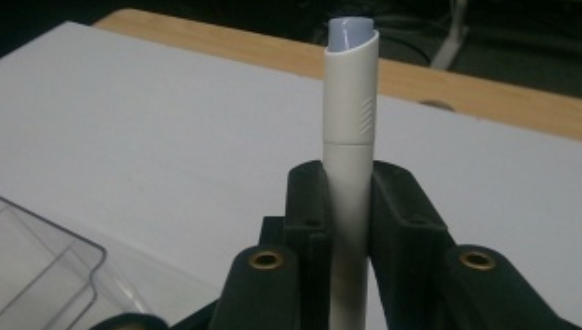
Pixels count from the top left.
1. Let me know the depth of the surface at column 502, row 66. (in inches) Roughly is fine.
68
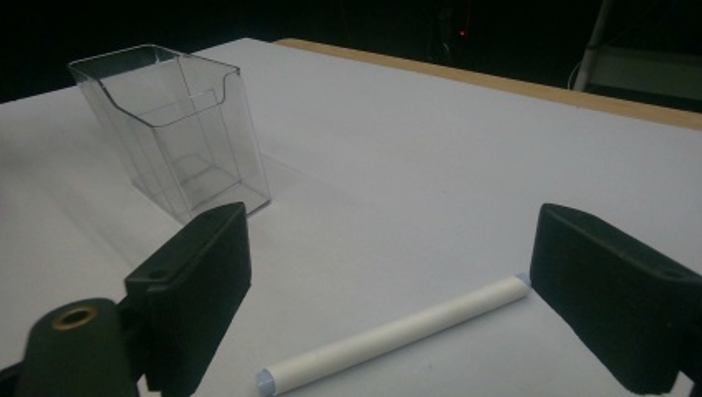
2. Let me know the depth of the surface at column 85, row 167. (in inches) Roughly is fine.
13
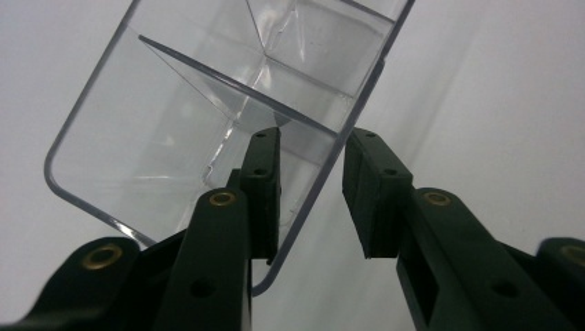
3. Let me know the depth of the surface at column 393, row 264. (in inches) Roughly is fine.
6
